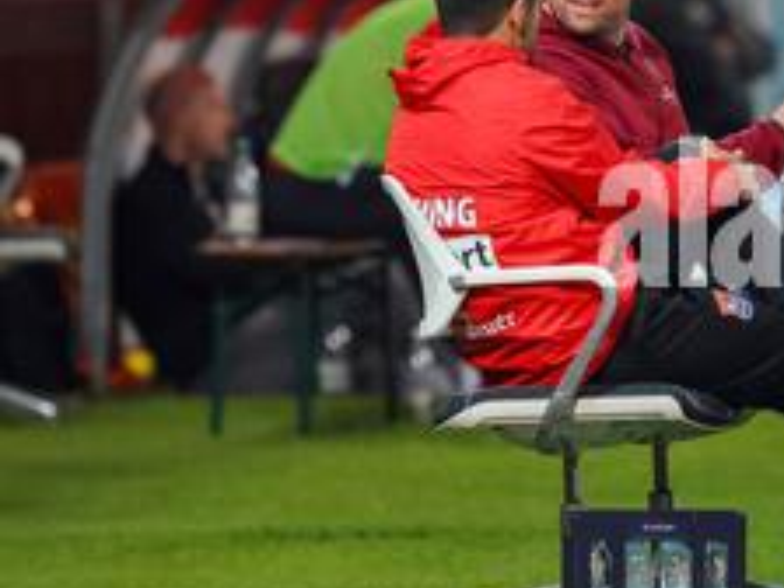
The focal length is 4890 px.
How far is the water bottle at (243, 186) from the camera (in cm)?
1693.8
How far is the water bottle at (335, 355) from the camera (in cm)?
1800.0
